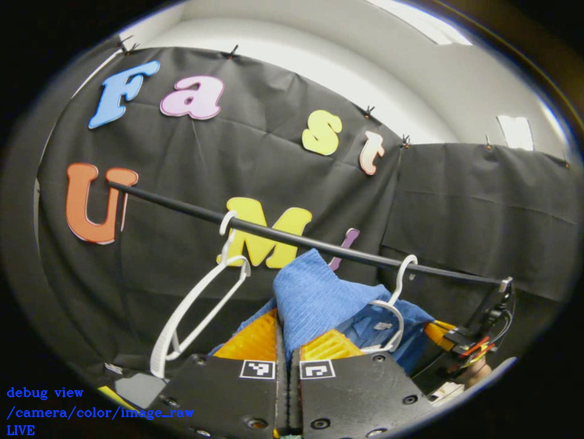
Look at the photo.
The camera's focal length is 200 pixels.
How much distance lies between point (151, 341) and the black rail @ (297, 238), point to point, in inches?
37.8 inches
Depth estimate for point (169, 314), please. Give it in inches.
22.5 inches
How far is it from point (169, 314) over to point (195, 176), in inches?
23.8 inches
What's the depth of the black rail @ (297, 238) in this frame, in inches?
9.3 inches
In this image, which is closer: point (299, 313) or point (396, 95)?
point (299, 313)
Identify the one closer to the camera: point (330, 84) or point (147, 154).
point (147, 154)
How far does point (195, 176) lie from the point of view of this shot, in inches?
21.9 inches
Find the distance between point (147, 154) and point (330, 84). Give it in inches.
34.5 inches
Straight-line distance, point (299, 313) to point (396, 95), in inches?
62.0 inches
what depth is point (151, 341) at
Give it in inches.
21.7 inches
